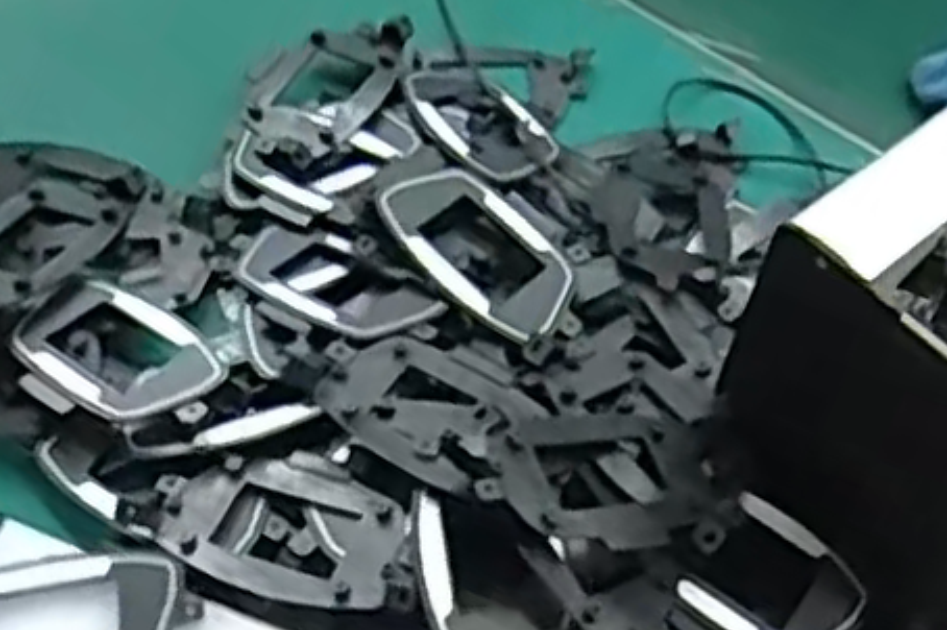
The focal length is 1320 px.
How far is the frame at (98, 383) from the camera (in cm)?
58.2
